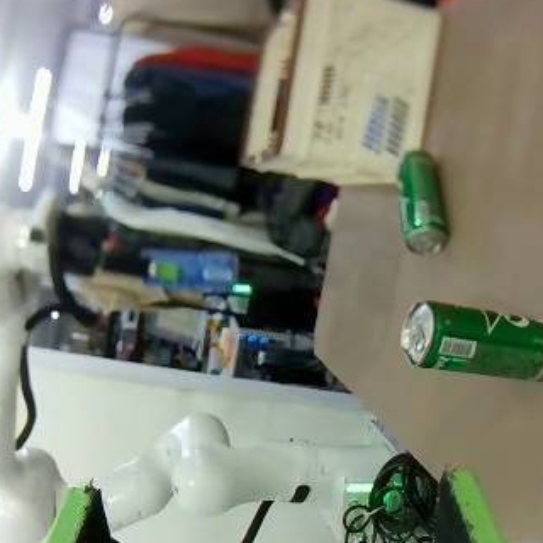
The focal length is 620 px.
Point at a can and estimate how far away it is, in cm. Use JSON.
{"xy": [443, 336], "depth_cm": 43.1}
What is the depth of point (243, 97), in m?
1.95
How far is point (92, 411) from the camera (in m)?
1.80
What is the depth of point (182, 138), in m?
2.04
